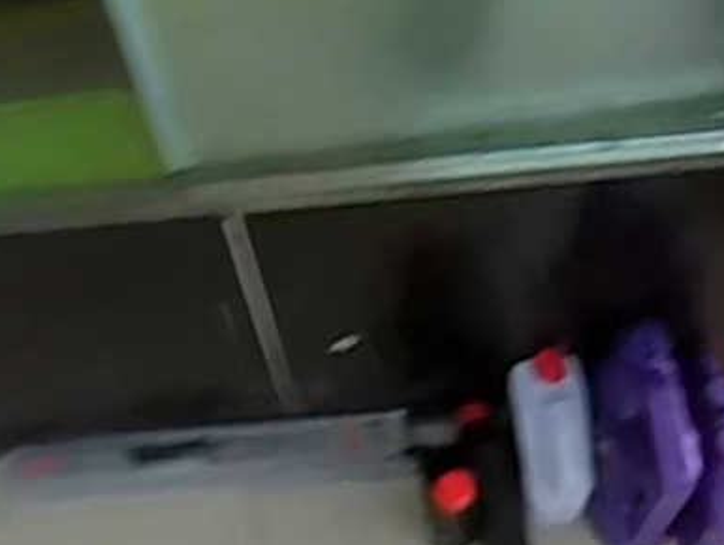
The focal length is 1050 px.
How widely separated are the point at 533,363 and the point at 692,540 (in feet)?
0.93

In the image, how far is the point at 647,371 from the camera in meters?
1.23

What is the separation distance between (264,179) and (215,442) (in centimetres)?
57.1

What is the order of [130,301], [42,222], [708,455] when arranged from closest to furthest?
[42,222]
[708,455]
[130,301]

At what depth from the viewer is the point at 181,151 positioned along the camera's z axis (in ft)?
2.99

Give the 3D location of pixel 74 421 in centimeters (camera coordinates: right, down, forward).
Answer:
(-37.4, 19.4, 139.0)

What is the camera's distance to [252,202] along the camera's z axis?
0.96m

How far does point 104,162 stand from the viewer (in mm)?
1130

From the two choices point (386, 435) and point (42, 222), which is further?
point (386, 435)

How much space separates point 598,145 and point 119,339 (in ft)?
2.27

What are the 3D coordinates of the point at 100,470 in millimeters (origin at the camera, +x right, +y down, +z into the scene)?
(-346, 262, 1419)

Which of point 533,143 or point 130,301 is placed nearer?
point 533,143

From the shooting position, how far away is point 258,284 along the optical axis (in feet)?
3.55

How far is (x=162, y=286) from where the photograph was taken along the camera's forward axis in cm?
132.8

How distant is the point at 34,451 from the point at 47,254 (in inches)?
11.27

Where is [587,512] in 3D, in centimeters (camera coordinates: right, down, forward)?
(28.4, 30.1, 133.3)

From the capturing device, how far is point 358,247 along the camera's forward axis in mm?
1330

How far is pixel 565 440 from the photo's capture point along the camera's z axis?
50.34 inches

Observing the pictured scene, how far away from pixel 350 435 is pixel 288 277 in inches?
9.00

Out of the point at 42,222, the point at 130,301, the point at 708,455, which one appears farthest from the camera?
the point at 130,301

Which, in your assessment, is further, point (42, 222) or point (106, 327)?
point (106, 327)

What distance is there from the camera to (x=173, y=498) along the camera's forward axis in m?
1.43

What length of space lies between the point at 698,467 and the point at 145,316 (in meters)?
0.69
